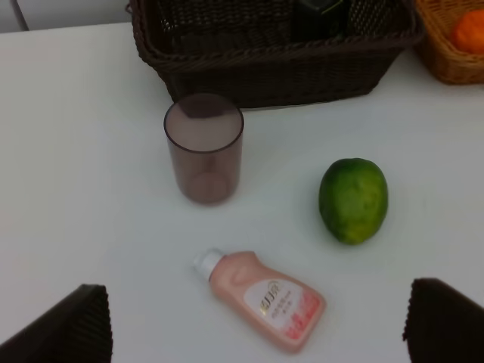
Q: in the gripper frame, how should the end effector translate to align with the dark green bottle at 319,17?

0.078 m to the right, then 0.047 m up

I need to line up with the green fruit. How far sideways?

0.094 m to the right

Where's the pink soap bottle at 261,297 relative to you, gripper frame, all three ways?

0.011 m to the right, then 0.158 m down, then 0.210 m forward

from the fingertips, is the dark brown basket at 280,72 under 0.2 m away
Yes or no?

no

